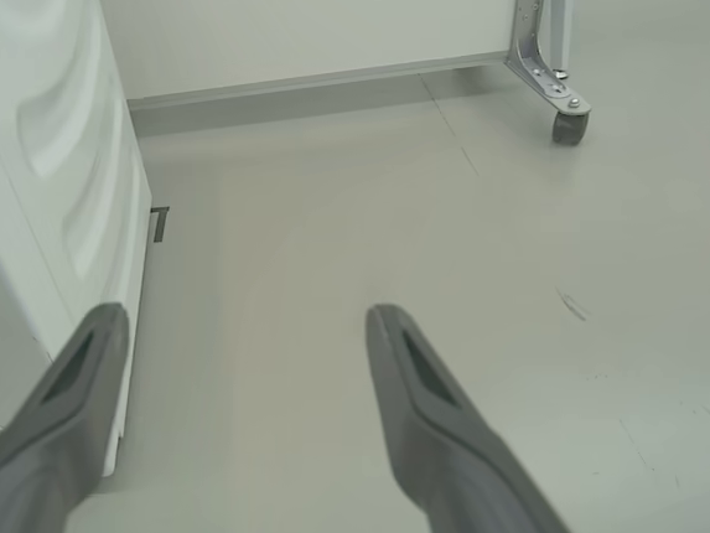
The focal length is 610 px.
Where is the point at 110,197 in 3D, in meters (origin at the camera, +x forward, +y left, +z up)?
(0.516, 0.216, 0.063)

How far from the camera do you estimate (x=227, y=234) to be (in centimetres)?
69.0

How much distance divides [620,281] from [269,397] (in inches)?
13.27

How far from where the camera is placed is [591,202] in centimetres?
71.8

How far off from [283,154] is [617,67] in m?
0.509

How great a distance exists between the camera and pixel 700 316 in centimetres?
57.5

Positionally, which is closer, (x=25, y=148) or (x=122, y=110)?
(x=25, y=148)

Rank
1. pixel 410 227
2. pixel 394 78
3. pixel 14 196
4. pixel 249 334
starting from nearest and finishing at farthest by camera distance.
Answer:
pixel 14 196
pixel 249 334
pixel 410 227
pixel 394 78

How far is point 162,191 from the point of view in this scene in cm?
77.6

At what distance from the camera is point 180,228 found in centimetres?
70.1

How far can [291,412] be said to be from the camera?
48.6 cm

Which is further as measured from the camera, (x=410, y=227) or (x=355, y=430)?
(x=410, y=227)

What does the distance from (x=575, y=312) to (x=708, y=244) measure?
16.7cm

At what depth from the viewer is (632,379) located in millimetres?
520

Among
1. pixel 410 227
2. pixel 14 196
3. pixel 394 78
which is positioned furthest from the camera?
pixel 394 78

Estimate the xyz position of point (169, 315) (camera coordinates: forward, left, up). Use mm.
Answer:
(581, 184, -47)

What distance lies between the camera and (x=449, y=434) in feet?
0.261

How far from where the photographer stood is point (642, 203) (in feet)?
2.333

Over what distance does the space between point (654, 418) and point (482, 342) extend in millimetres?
133

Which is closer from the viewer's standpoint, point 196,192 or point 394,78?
point 196,192

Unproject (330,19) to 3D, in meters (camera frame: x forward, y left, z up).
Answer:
(0.810, 0.037, 0.312)

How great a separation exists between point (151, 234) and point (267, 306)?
19.9 cm

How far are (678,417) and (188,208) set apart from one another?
0.530 m
